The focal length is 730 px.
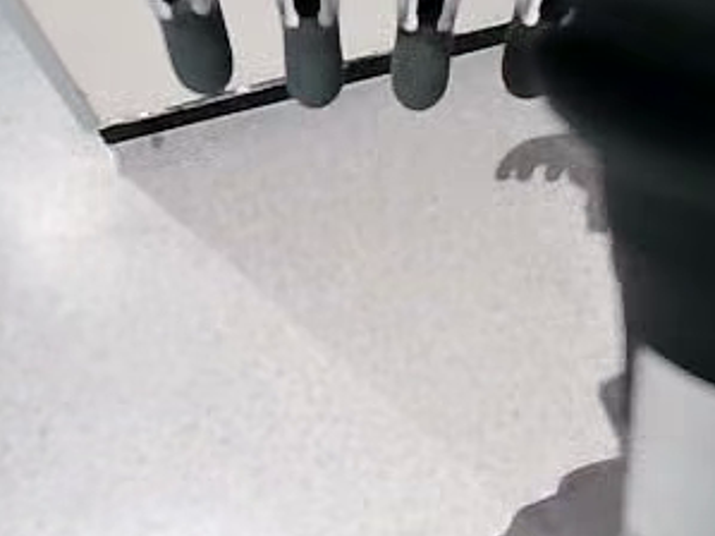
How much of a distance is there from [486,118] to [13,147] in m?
0.370

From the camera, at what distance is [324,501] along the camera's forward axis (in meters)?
0.459

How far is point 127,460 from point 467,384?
0.762 feet

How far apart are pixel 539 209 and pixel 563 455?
190mm

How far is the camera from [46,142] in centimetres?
58.8

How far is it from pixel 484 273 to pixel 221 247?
0.195 meters

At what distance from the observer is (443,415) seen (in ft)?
1.590

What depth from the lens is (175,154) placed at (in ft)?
1.921

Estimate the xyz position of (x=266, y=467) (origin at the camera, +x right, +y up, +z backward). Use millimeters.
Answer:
(-59, -132, -470)

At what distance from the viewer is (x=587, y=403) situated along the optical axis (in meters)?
0.486

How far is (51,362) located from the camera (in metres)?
0.508

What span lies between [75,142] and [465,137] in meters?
0.304

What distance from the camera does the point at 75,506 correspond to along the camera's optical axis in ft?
1.509

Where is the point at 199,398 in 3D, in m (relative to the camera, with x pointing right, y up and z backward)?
(-0.107, -0.090, -0.494)

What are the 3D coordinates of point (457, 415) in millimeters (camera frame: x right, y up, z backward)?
(68, -100, -484)

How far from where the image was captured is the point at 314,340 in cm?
51.4

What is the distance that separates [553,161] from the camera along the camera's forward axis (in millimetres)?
582

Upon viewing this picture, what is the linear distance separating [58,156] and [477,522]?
0.413 m
